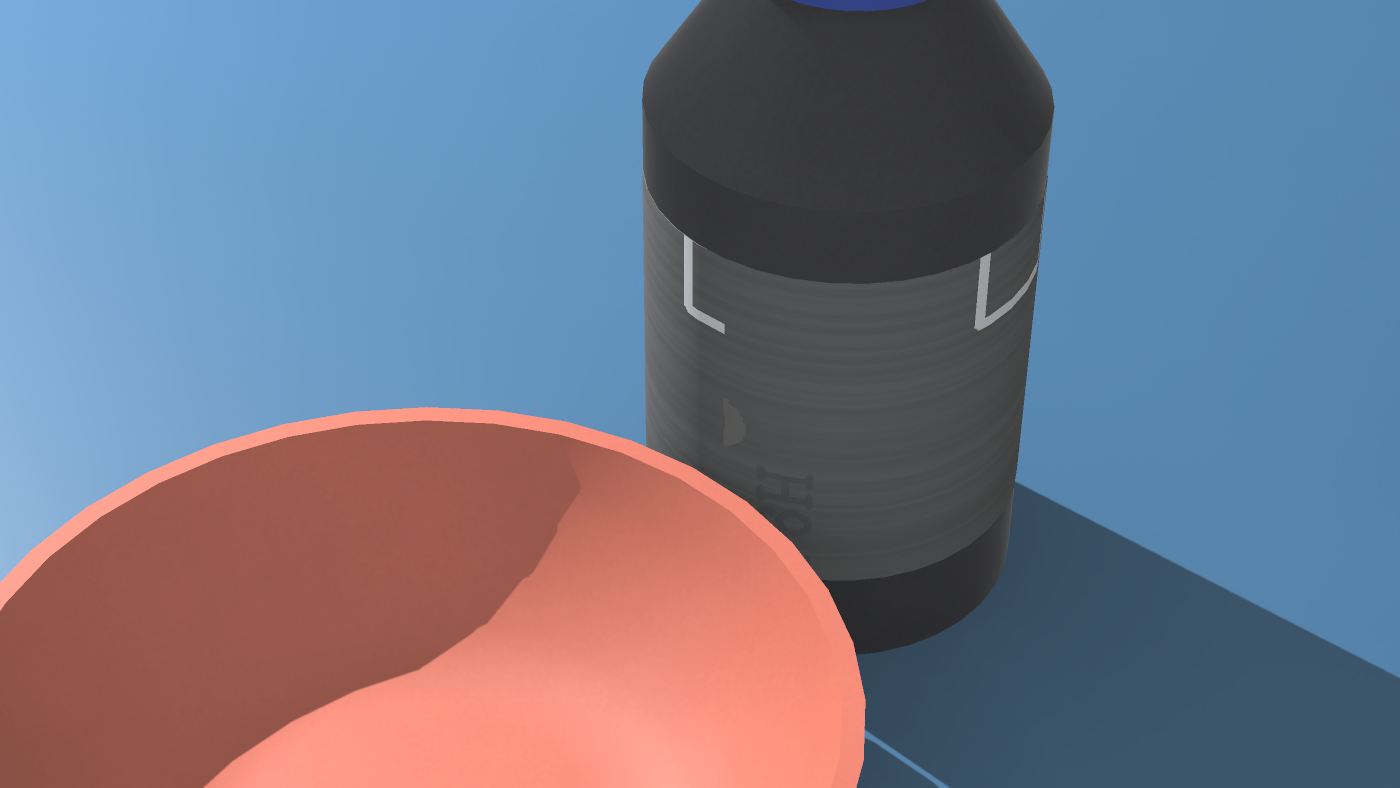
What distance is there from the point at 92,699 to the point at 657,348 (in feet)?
0.297

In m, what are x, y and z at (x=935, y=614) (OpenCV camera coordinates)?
(0.034, 0.032, 0.377)

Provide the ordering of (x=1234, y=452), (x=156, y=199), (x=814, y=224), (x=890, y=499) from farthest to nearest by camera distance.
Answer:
(x=156, y=199)
(x=1234, y=452)
(x=890, y=499)
(x=814, y=224)

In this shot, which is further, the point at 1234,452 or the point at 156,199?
the point at 156,199

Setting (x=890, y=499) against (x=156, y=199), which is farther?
(x=156, y=199)

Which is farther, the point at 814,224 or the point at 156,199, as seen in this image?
the point at 156,199

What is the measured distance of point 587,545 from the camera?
370 mm

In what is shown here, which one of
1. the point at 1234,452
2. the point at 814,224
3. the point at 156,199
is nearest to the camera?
the point at 814,224

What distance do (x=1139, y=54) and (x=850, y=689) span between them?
0.702 ft

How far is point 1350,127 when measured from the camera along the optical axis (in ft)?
1.591

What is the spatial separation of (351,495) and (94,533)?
3.8 centimetres

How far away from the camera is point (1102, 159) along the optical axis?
0.477m

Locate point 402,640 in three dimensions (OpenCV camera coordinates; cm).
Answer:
(-4.3, 3.5, 37.0)

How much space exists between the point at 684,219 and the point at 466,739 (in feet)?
0.258

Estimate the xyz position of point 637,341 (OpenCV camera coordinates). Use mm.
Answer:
(-10, -9, 434)

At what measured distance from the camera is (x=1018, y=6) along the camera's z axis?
0.519 m

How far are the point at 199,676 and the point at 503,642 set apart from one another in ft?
0.140

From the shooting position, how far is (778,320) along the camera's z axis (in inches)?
13.37

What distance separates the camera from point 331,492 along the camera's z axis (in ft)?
1.220

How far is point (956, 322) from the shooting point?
0.343m

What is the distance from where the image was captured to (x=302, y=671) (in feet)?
1.200

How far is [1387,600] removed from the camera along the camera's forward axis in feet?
1.265

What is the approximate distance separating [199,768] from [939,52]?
0.139 metres
